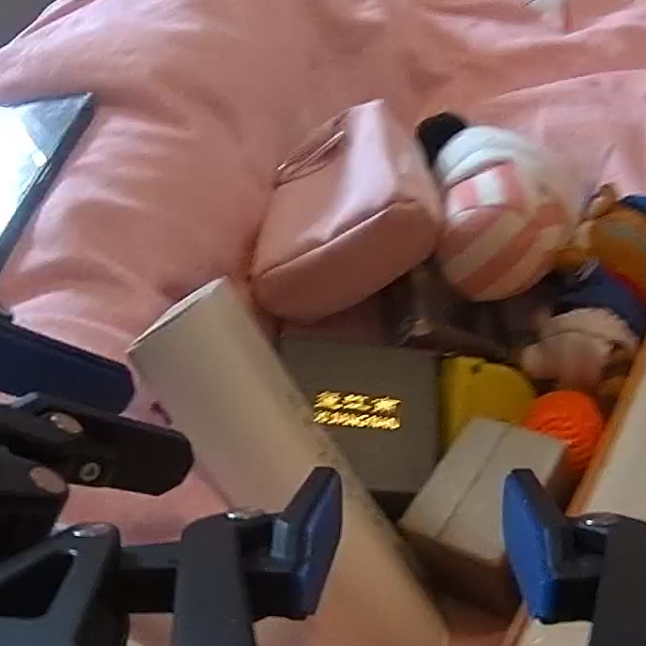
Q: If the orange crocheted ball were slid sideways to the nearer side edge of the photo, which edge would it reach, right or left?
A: right
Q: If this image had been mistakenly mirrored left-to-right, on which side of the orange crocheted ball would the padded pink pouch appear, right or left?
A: right
